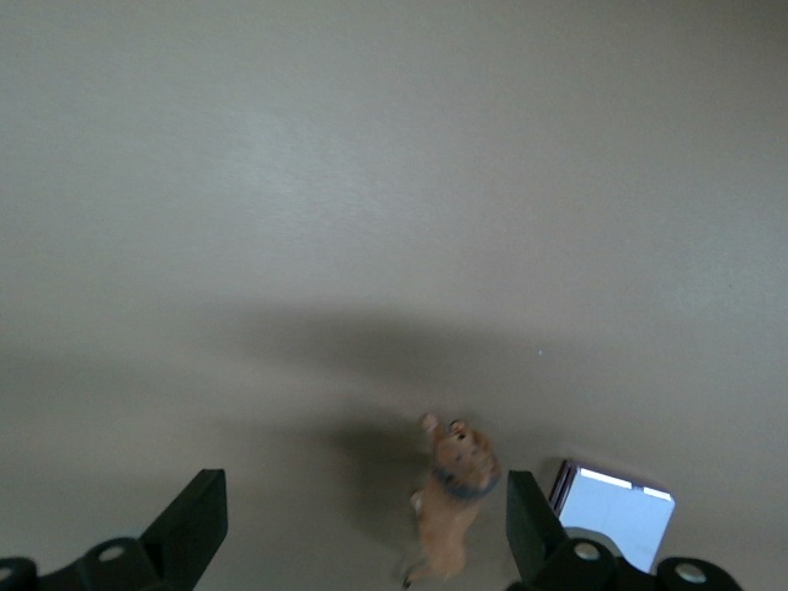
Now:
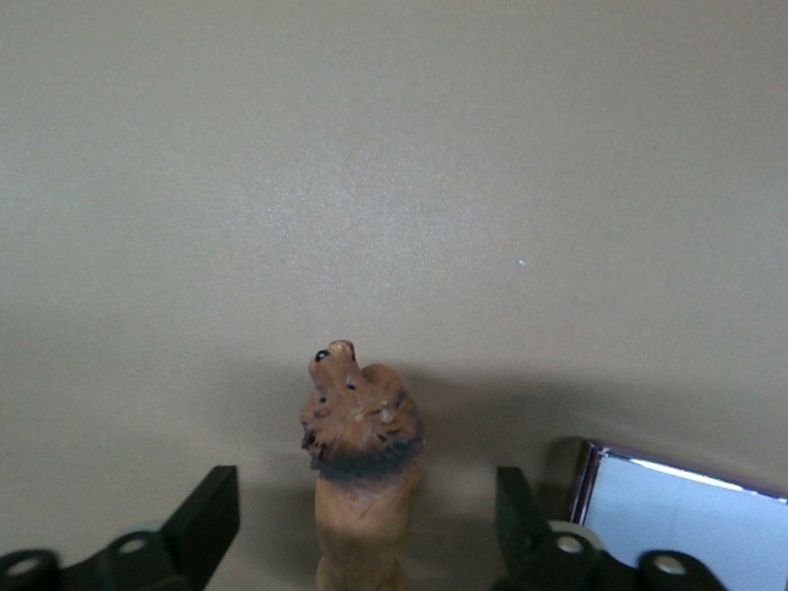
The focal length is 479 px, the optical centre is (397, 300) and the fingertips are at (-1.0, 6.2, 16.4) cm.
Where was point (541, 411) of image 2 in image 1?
[540, 441]
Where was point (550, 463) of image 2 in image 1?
[543, 473]
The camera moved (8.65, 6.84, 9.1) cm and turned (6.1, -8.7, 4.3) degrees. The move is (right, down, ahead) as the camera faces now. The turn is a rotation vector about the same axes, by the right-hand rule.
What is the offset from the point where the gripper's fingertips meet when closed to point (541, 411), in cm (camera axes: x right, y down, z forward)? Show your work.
Same point in image 1: (540, 441)
Lens distortion: small
With the camera's turn undone = (540, 441) rotated by (-6.1, 8.7, -4.3) degrees = (645, 494)
Parallax in x = 645 − 541 = 104 px
Pixels from centre = 645 − 397 = 248 px
Depth = (focal length × move right − pixels from centre × move ahead) ÷ parallax = (479 × 8.65 − 248 × 9.1) ÷ 104 = (4143.35 − 2256.8) ÷ 104 = 1886.55 ÷ 104 = 18.1 cm
Right of the camera = (x − centre x) × depth ÷ focal length = (541 − 397) × 18.1 ÷ 479 = 5.4 cm
Down from the camera = (y − centre y) × depth ÷ focal length = (411 − 300) × 18.1 ÷ 479 = 4.2 cm
From the fingertips = (right, down, depth) − fingertips = (5.4, 4.2, 18.1) − (-1.0, 6.2, 16.4) = (6.4, -2.0, 1.7) cm
Between the fingers? no
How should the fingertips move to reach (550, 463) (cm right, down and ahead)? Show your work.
Same point in image 1: (543, 473)
Lens distortion: small
With the camera's turn undone = (543, 473) rotated by (-6.1, 8.7, -4.3) degrees = (653, 531)
Parallax in x = 653 − 550 = 103 px
Pixels from centre = 653 − 397 = 256 px
Depth = (focal length × move right − pixels from centre × move ahead) ÷ parallax = (479 × 8.65 − 256 × 9.1) ÷ 103 = (4143.35 − 2329.6) ÷ 103 = 1813.75 ÷ 103 = 17.6 cm
Right of the camera = (x − centre x) × depth ÷ focal length = (550 − 397) × 17.6 ÷ 479 = 5.6 cm
Down from the camera = (y − centre y) × depth ÷ focal length = (463 − 300) × 17.6 ÷ 479 = 6.0 cm
From the fingertips = (right, down, depth) − fingertips = (5.6, 6.0, 17.6) − (-1.0, 6.2, 16.4) = (6.6, -0.2, 1.2) cm
Between the fingers? no
